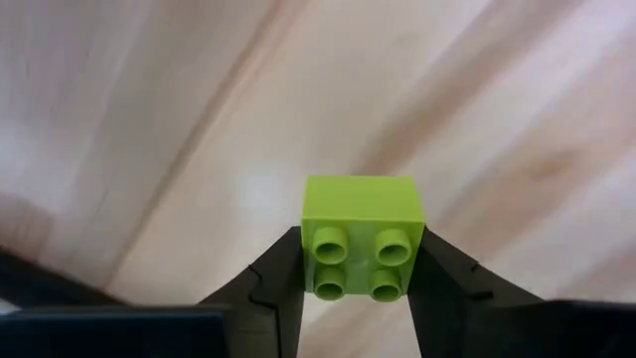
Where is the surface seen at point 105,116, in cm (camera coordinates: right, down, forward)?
(-8.0, -2.4, 11.9)

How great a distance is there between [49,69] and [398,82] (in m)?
0.12

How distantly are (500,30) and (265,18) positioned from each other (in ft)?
0.25

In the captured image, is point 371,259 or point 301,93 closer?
point 371,259

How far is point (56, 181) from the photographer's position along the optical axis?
13.2 centimetres

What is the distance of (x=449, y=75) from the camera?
111 mm

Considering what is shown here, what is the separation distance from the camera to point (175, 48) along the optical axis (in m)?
0.11

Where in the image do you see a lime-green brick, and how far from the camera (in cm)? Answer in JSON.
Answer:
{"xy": [363, 234], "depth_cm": 8.3}

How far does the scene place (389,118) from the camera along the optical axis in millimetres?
119

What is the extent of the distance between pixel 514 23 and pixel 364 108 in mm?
55

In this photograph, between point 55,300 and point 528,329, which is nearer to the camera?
point 528,329

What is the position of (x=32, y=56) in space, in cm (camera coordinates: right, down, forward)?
(-9.8, -4.3, 10.9)

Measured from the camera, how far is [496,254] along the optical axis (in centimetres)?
15.0

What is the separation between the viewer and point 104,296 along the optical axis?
0.16 meters

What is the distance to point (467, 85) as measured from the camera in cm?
11.3

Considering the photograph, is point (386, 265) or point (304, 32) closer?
point (386, 265)

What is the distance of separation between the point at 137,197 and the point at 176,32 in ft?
0.23

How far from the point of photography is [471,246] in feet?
0.48
